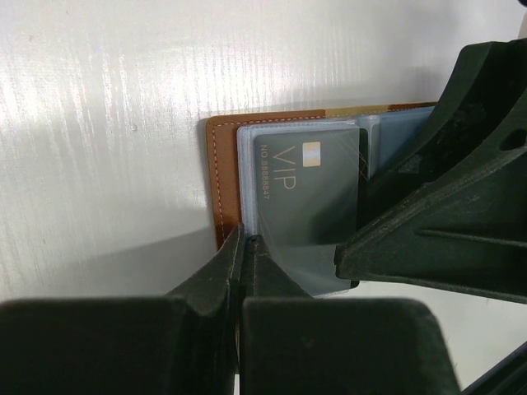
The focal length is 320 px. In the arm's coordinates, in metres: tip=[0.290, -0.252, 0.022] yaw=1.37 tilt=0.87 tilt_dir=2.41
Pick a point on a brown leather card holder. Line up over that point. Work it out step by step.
Brown leather card holder: at (216, 176)
Where the gripper would land: (243, 237)
Offset right in the picture ≈ -0.014 m
Offset up in the picture ≈ 0.031 m
Picture right, in the arm's axes = (cos(yaw), sin(yaw)) = (cos(1.37), sin(1.37)) = (0.199, 0.980)
Picture up, in the arm's axes = (-sin(yaw), cos(yaw)) = (-0.980, 0.199)
Move = offset right * picture right + offset up * picture up = -0.014 * (0.199, 0.980) + 0.031 * (-0.980, 0.199) = (-0.033, -0.008) m
Target = tip + move = (0.290, -0.252) + (-0.033, -0.008) = (0.257, -0.260) m
Length of the move = sqrt((-0.033)^2 + (-0.008)^2) = 0.034 m
Lined up before moving (within 0.02 m)? 0.034 >= 0.02, so no
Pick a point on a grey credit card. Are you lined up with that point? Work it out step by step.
Grey credit card: at (309, 198)
Where the gripper would land: (243, 237)
Offset right in the picture ≈ 0.027 m
Offset up in the picture ≈ 0.020 m
Picture right, in the arm's axes = (cos(yaw), sin(yaw)) = (cos(1.37), sin(1.37)) = (0.199, 0.980)
Picture up, in the arm's axes = (-sin(yaw), cos(yaw)) = (-0.980, 0.199)
Move = offset right * picture right + offset up * picture up = 0.027 * (0.199, 0.980) + 0.020 * (-0.980, 0.199) = (-0.014, 0.030) m
Target = tip + move = (0.290, -0.252) + (-0.014, 0.030) = (0.276, -0.222) m
Length of the move = sqrt((-0.014)^2 + 0.030^2) = 0.033 m
Lined up (within 0.02 m)? 0.033 >= 0.02, so no
